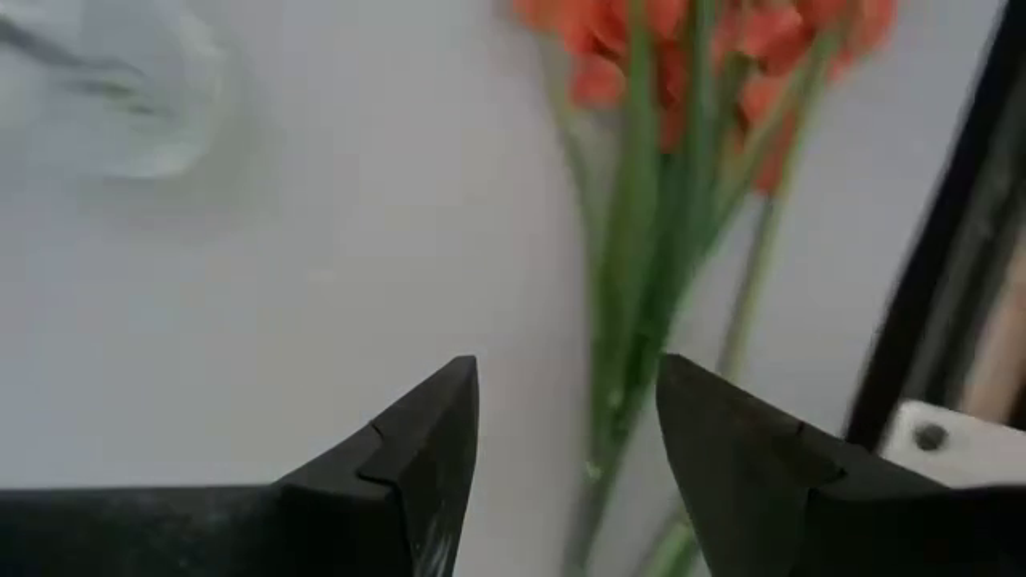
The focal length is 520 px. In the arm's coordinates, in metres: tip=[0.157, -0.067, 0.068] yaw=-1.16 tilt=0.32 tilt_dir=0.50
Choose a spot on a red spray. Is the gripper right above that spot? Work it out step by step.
Red spray: pixel (690, 96)
Going straight down, the gripper lands at: (549, 333)
Offset right in the image ≈ 0.045 m
Offset up in the image ≈ 0.080 m
Image right, in the arm's axes = (cos(yaw), sin(yaw)) = (cos(-1.16), sin(-1.16)) = (0.399, -0.917)
Image up, in the arm's axes = (-sin(yaw), cos(yaw)) = (0.917, 0.399)
Move = offset right × image right + offset up × image up = 0.045 × (0.399, -0.917) + 0.080 × (0.917, 0.399) = (0.091, -0.009) m
Goal = tip + move = (0.157, -0.067) + (0.091, -0.009) = (0.248, -0.076) m
Distance to move = √(0.091² + (-0.009)²) = 0.091 m
Lined up (within 0.02 m)? 0.091 ≥ 0.02, so no
